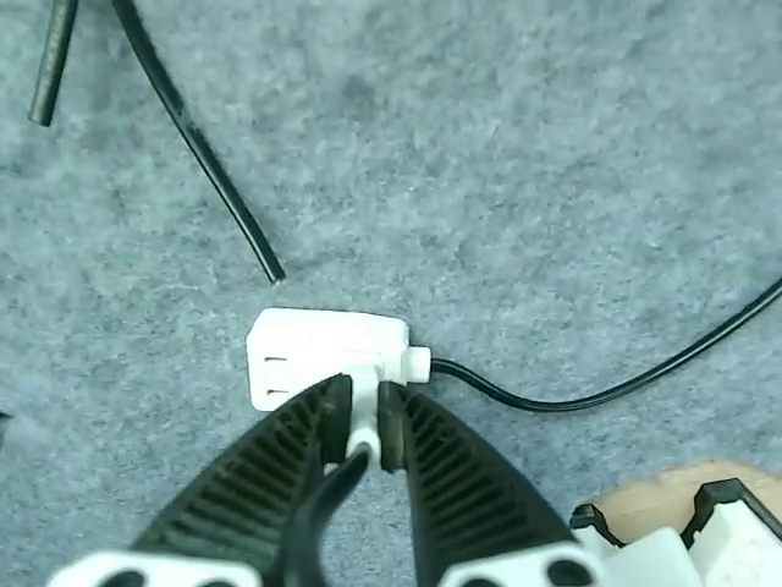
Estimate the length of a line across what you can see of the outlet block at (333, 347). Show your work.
True size ≈ 4.9 cm
Edges: (248, 363), (408, 334)
Size in pixels = √((408 - 248)² + (363 - 334)²) = 163 px
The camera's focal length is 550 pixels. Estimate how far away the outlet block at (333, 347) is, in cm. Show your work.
Depth = focal length × true size / size in pixels = 550 × 4.9 / 163 = 16.5 cm
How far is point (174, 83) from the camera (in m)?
0.154
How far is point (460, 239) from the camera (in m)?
0.169
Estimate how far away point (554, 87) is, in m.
0.151
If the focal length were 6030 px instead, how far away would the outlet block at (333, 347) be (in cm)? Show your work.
Depth = focal length × true size / size in pixels = 6030 × 4.9 / 163 = 181.3 cm
